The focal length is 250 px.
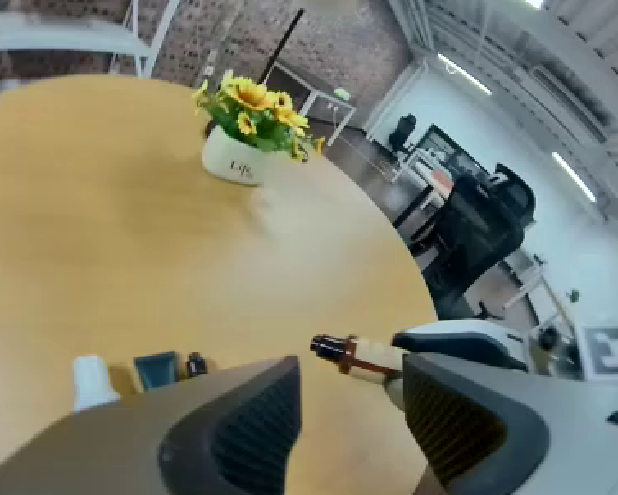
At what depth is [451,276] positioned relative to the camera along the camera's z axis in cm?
106.6

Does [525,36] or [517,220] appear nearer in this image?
[517,220]

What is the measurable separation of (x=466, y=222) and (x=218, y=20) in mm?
2551

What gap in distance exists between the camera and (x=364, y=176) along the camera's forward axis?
3594mm

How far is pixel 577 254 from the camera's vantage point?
3.373 metres

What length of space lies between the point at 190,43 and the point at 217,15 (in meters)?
0.336

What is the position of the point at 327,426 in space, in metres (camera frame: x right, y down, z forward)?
(0.015, 0.202, 0.247)

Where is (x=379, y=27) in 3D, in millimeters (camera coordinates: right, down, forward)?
(1016, -3557, 3009)

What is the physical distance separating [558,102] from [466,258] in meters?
3.385

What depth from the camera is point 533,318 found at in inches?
141.36

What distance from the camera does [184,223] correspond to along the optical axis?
0.336m

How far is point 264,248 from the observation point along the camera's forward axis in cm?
39.0

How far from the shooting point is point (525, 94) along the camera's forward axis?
8.733 ft

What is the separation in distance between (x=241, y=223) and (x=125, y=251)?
177mm

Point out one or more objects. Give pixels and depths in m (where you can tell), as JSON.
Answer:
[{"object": "small dark cap", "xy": [197, 364], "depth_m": 0.213}, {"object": "white cap", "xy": [92, 382]}]

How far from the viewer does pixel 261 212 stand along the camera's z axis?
0.445m

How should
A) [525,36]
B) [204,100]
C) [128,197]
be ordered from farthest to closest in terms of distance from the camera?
[525,36], [204,100], [128,197]

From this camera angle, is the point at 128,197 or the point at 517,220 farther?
the point at 517,220
